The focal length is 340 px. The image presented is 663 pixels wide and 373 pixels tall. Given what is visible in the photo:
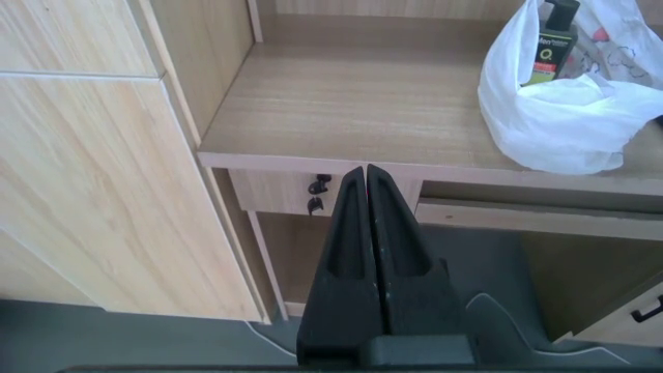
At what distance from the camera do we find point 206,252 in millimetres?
599

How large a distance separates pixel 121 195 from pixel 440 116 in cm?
47.7

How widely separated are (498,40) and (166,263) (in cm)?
65.5

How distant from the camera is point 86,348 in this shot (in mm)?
806

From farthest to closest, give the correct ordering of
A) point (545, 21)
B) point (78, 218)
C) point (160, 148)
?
point (78, 218)
point (545, 21)
point (160, 148)

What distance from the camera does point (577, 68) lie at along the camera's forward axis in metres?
0.544

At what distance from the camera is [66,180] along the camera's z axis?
1.564ft

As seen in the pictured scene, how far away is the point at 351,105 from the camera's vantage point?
499mm

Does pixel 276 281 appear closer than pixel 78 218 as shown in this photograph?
No

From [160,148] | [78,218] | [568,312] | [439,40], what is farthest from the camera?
[568,312]

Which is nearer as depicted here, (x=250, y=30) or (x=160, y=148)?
(x=160, y=148)

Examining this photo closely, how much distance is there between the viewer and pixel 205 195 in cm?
48.7

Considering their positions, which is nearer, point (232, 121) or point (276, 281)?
point (232, 121)

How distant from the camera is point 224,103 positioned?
19.48 inches

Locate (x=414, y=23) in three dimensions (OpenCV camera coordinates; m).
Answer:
(0.158, -0.328, 0.665)

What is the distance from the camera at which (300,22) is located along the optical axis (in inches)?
25.93

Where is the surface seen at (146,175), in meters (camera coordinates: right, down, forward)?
(-0.255, -0.021, 0.461)

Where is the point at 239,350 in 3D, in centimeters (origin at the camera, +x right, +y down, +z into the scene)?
(-22.8, 38.6, 82.2)

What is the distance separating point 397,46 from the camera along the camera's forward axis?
609 millimetres

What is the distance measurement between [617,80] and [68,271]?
1011mm

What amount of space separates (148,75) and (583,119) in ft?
1.536

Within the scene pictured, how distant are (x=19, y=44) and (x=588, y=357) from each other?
4.157 ft

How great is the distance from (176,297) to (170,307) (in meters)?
0.057
